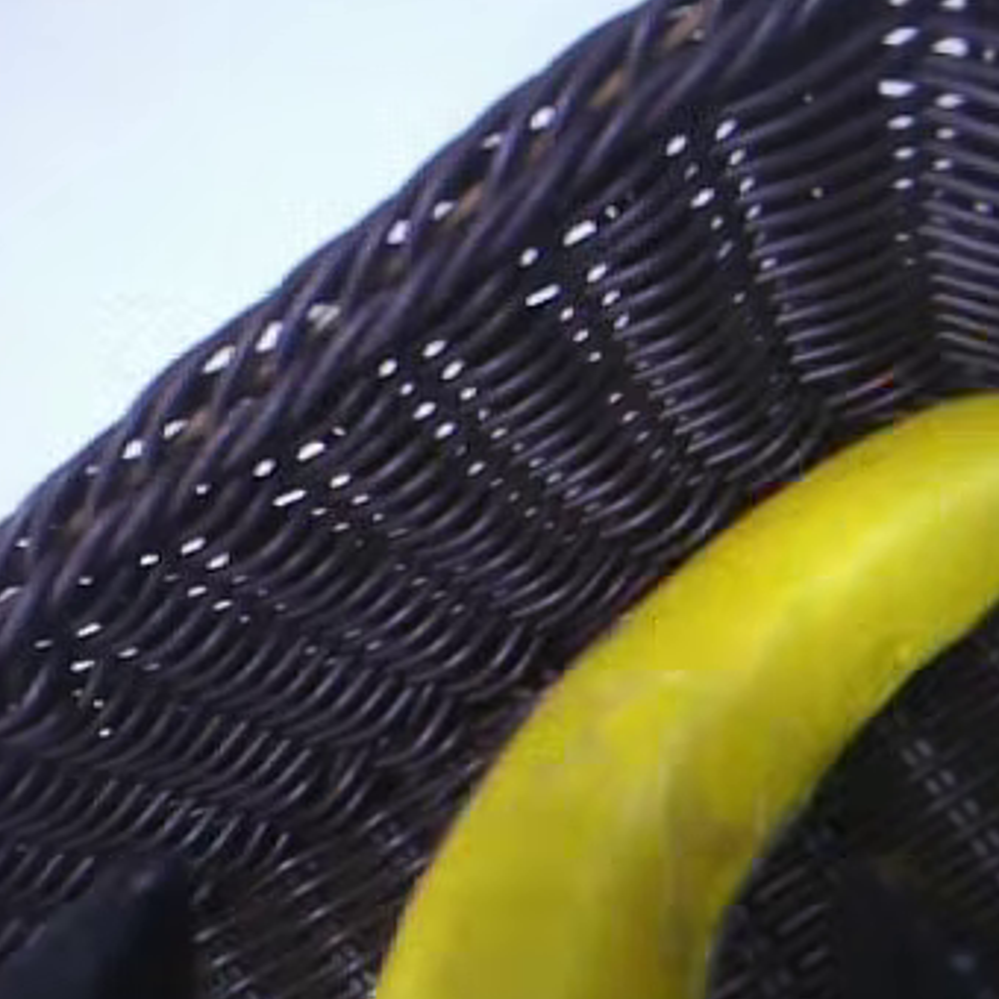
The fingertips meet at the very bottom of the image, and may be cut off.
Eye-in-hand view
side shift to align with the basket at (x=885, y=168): Right 6 centimeters.
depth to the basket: 22 centimeters.
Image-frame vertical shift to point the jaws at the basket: Up.
